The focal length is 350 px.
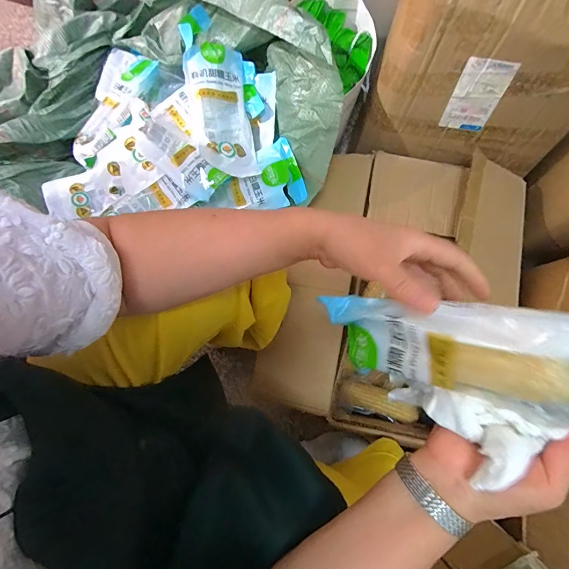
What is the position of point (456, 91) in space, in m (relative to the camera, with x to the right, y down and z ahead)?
(0.289, -0.324, 0.584)

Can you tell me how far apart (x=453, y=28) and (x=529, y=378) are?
52.2 cm

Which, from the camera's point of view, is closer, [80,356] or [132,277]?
[132,277]

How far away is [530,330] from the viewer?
21.5 centimetres

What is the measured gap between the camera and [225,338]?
48.6 centimetres

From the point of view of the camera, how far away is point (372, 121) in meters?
0.696

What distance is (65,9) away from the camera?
2.622 feet

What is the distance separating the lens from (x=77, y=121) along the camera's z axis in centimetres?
79.8

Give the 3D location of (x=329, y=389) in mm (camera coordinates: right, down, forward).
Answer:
(81, 190, 628)

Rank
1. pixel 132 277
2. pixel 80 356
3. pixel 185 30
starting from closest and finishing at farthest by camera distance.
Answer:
1. pixel 132 277
2. pixel 80 356
3. pixel 185 30

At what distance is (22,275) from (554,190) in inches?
34.81

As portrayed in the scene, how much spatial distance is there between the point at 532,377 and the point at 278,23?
601 mm

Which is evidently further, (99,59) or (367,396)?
(99,59)

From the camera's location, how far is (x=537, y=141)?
2.107 ft

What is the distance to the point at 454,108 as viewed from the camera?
612 millimetres

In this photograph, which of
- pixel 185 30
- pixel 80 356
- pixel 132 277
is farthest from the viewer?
pixel 185 30

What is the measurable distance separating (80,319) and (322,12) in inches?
29.30

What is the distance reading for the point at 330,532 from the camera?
0.926 ft

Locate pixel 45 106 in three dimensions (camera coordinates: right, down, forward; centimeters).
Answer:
(-54.6, -40.7, 79.5)

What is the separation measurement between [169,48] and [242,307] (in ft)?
2.188

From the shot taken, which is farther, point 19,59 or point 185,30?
point 19,59

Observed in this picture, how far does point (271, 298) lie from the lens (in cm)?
54.2

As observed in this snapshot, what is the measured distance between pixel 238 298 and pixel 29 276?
0.218m
